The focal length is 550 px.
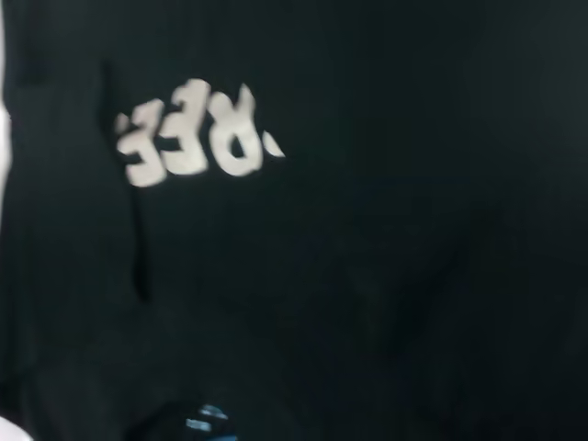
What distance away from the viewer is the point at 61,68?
40.4cm

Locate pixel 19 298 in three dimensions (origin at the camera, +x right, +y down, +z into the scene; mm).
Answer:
(-206, 56, 415)

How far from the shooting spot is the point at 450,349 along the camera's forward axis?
21.9 centimetres

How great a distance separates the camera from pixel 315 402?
0.257 meters

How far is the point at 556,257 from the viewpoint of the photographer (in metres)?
0.196

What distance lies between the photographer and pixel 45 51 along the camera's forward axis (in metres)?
0.421

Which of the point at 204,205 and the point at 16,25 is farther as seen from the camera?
the point at 16,25

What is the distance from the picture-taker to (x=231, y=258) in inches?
11.50

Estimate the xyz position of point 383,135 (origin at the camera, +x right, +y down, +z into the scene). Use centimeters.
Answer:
(3.6, -3.7, 23.9)

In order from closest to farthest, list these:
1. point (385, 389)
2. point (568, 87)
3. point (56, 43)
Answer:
1. point (568, 87)
2. point (385, 389)
3. point (56, 43)

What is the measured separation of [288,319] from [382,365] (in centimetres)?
5.3

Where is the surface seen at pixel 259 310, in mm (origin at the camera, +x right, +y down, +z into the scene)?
(-20, 45, 278)

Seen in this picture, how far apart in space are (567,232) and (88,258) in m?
0.291

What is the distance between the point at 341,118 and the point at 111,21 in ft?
0.665

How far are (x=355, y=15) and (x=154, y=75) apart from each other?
0.474 feet

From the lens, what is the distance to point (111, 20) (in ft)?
1.211

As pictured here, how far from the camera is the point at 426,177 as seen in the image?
226 millimetres

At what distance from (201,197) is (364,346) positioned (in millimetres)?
126

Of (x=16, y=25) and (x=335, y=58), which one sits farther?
(x=16, y=25)

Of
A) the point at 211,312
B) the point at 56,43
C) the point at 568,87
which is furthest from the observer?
the point at 56,43

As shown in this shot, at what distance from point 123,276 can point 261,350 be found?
11.7 centimetres

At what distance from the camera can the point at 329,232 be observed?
0.254 m

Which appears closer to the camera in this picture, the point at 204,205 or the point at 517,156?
the point at 517,156
